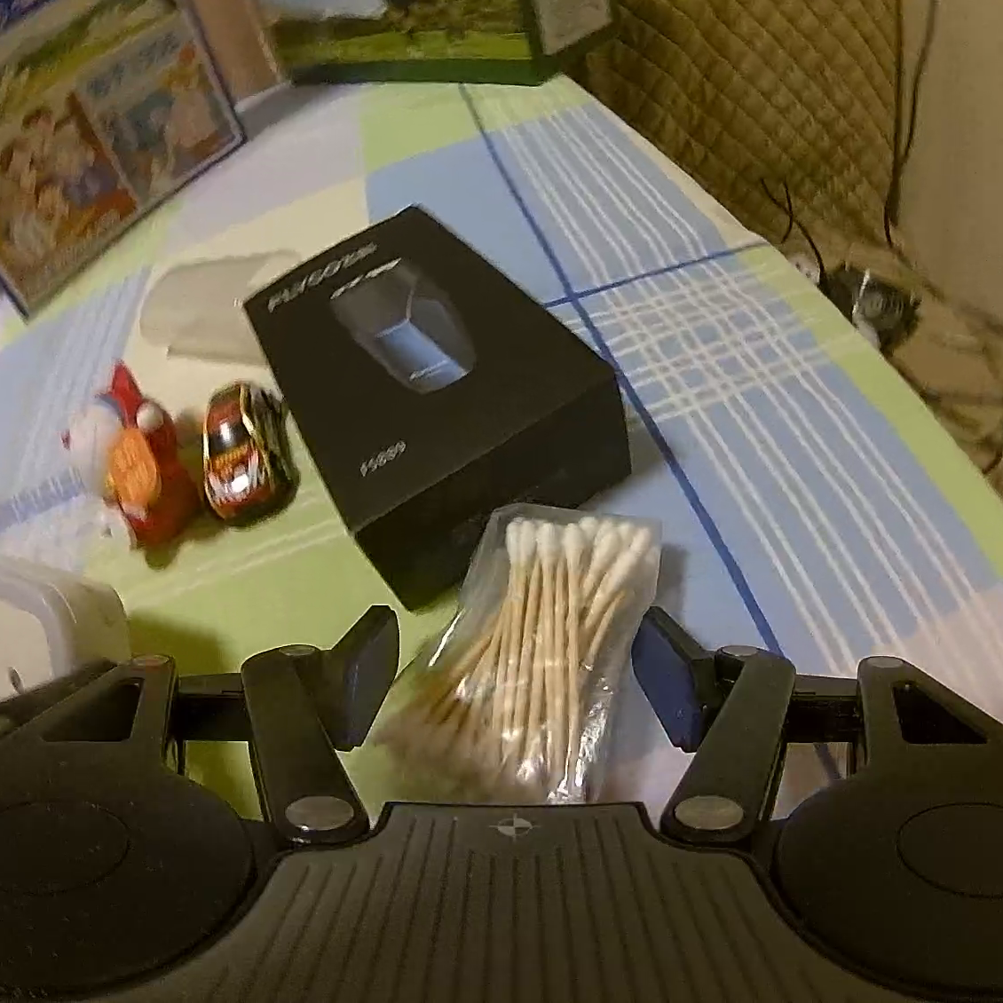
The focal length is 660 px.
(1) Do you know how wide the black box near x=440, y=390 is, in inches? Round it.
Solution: Looks like 3 in.
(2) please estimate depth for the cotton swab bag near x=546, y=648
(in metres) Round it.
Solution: 0.14 m.
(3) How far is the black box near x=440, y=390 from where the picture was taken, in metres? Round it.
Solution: I'd estimate 0.18 m.
